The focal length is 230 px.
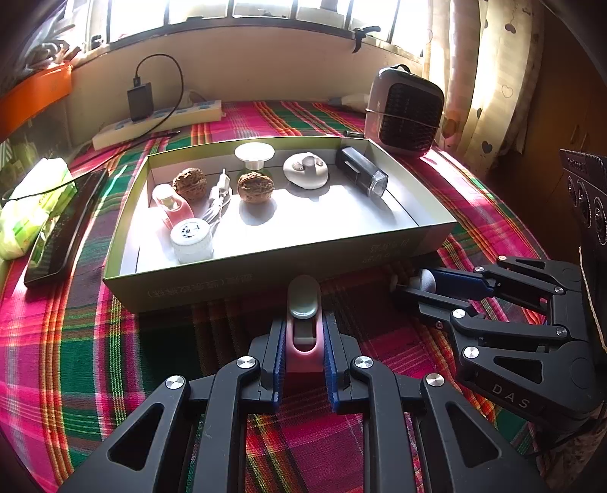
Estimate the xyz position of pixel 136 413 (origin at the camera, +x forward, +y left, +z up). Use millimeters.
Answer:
(46, 52, -49)

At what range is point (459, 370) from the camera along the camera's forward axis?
3.06 inches

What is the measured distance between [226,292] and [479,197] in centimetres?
38.2

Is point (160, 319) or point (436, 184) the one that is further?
point (436, 184)

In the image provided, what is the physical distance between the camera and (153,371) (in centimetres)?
9.7

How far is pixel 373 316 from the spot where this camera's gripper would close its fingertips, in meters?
0.044

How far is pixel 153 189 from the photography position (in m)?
0.186

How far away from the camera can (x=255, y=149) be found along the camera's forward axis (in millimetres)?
189

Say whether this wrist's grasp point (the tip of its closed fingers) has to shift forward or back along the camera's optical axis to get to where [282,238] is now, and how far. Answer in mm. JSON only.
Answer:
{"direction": "forward", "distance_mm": 37}

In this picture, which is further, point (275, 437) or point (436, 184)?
point (436, 184)

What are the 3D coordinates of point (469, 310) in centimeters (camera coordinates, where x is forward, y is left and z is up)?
(9.8, -8.8, -2.8)

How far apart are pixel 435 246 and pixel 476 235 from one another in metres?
0.100

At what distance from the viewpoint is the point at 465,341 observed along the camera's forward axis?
3.37 inches

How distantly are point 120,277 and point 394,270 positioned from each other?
17.4 centimetres

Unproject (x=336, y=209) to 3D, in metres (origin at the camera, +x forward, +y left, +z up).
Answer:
(0.198, -0.029, 0.041)

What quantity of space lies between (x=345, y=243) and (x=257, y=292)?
59 millimetres

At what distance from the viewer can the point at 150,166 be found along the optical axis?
175mm

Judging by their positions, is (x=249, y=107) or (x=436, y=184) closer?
(x=436, y=184)

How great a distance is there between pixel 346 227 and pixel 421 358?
113 millimetres

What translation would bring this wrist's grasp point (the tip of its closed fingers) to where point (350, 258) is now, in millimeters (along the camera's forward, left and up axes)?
(8, -29, 34)

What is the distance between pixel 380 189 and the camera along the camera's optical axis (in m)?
0.209

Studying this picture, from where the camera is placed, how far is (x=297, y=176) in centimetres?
20.4

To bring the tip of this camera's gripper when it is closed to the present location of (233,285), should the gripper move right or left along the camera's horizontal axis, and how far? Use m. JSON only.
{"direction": "left", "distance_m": 0.038}

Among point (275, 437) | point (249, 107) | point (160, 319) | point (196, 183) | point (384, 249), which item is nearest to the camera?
point (275, 437)

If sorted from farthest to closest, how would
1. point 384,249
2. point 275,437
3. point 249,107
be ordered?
point 249,107 > point 384,249 > point 275,437

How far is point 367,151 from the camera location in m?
0.247

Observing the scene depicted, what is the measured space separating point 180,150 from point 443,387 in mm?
246
